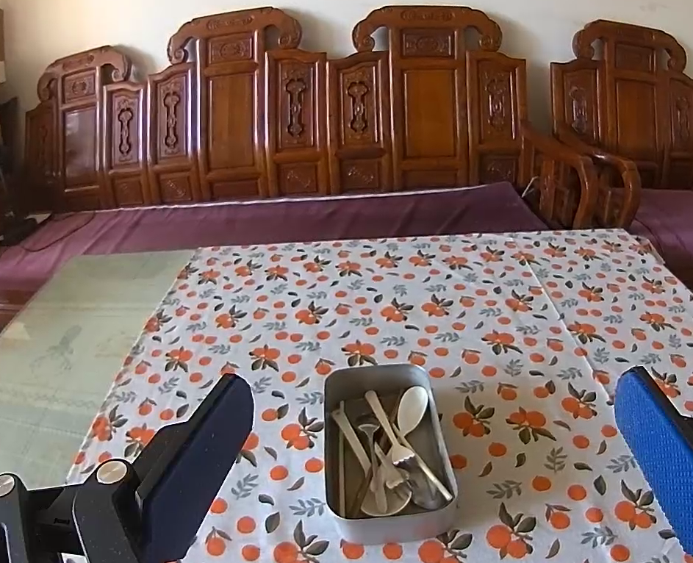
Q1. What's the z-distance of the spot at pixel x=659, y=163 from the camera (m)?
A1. The spot at pixel x=659, y=163 sits about 1.411 metres away.

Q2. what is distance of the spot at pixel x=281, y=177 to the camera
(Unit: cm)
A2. It's about 157.5 centimetres away.

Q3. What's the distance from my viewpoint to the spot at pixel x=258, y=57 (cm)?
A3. Roughly 145.1 centimetres from the viewpoint.

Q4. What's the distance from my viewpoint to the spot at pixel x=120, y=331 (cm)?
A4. Maybe 73.4 centimetres.

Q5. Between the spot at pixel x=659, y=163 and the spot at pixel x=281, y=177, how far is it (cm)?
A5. It's about 145.9 centimetres.

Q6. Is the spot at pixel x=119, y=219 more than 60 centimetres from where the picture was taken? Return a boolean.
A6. true

